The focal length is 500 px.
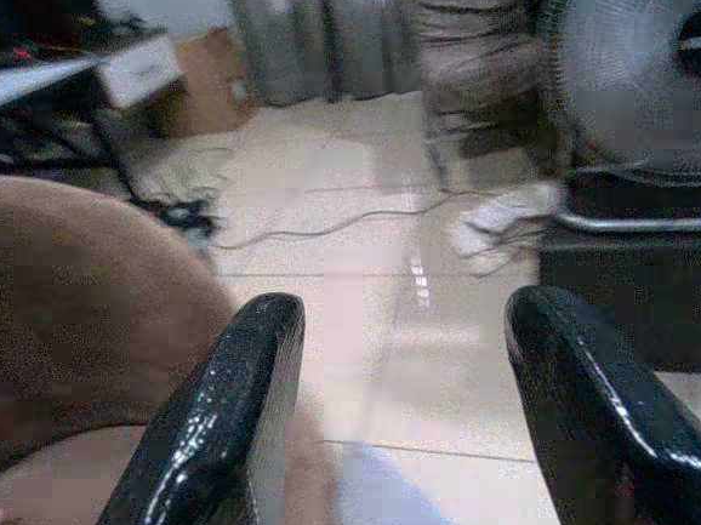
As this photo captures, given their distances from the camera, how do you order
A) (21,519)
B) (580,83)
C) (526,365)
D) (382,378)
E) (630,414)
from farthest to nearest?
(382,378)
(580,83)
(21,519)
(526,365)
(630,414)

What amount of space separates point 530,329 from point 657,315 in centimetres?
96.2

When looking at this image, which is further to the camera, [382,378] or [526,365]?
[382,378]

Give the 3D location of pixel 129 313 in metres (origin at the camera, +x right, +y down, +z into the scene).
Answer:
(-0.253, 0.059, 0.575)

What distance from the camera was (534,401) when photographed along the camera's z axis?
8.4 centimetres

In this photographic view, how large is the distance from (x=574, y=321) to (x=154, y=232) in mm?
598

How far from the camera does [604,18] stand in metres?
0.736

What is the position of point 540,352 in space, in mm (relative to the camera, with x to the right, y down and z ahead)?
(32, 15, 81)

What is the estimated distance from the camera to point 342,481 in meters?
0.557

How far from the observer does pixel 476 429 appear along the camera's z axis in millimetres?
954

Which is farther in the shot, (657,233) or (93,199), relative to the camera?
(657,233)

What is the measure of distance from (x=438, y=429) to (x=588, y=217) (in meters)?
0.492

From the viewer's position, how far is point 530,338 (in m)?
0.087

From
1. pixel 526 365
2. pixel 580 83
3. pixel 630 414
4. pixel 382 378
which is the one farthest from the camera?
pixel 382 378

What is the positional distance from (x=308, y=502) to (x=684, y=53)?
786 mm

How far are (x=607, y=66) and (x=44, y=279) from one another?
0.839m

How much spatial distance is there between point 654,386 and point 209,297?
567 millimetres

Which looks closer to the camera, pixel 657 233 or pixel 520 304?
pixel 520 304

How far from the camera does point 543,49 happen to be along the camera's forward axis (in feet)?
2.774

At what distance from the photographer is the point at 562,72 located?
80.7 cm

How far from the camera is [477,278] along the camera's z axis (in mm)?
1300

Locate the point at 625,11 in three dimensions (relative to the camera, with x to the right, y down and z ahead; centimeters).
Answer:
(40.5, -37.0, 72.0)

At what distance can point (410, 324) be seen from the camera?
1224mm
